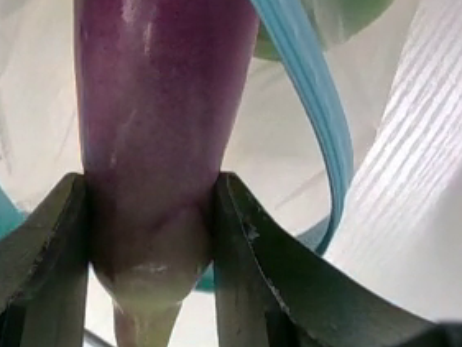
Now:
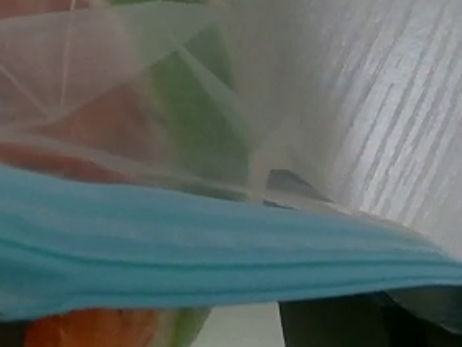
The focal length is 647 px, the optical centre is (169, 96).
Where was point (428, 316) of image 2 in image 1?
on the gripper
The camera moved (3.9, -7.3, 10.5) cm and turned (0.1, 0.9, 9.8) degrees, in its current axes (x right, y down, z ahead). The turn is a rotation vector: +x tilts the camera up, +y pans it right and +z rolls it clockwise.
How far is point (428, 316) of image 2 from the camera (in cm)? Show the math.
In image 1: it moves with the camera, so can't triangulate
Depth ≈ 7.1 cm
